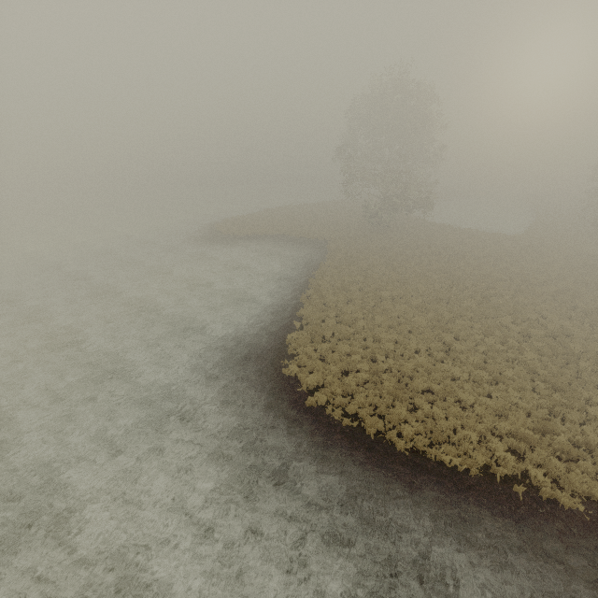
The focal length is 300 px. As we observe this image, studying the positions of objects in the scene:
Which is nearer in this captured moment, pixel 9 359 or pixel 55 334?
pixel 9 359

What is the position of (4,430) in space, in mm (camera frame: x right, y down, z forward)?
(-12732, 5670, 12914)

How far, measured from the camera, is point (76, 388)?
1507 centimetres

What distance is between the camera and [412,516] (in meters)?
9.76

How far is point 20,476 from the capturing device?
36.5 ft

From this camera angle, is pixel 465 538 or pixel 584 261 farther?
pixel 584 261

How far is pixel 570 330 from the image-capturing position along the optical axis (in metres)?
18.7

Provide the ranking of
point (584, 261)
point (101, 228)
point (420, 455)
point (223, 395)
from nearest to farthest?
point (420, 455) → point (223, 395) → point (584, 261) → point (101, 228)

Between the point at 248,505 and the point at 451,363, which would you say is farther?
the point at 451,363

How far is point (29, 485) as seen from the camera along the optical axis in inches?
426

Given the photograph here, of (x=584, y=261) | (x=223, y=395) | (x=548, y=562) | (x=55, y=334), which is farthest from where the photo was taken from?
(x=584, y=261)

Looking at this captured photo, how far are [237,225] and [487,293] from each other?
3153 cm

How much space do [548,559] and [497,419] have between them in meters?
4.84

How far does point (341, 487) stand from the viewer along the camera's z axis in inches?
416

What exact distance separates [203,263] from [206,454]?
2189 centimetres

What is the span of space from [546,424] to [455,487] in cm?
521

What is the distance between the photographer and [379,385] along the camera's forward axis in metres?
14.2

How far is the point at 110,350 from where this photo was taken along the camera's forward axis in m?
17.7
